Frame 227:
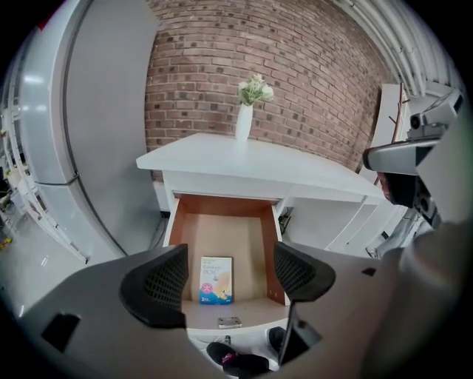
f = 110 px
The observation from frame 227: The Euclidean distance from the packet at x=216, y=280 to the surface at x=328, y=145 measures 123.4 cm.
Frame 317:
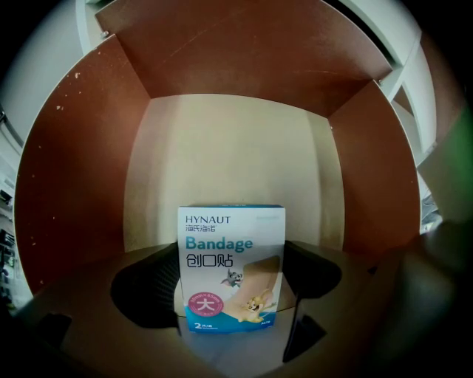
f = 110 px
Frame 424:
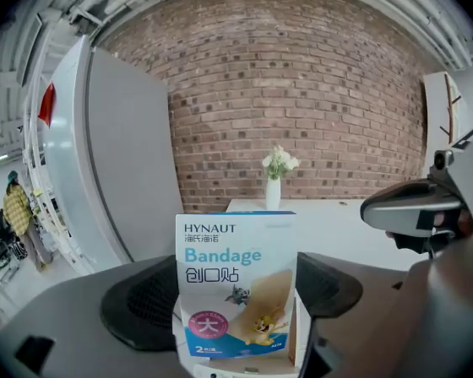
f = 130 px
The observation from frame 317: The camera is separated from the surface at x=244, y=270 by 9.2 cm.
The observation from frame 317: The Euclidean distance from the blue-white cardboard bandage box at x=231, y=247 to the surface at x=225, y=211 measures 3.3 cm.
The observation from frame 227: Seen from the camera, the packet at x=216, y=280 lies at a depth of 26.0 cm.
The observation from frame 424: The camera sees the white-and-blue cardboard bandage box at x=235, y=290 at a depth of 6.9 cm.
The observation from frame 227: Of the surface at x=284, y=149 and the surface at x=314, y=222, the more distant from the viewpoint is the surface at x=314, y=222.
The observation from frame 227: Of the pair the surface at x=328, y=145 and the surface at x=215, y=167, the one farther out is the surface at x=328, y=145.
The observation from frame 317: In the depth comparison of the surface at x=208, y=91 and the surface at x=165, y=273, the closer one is the surface at x=165, y=273.
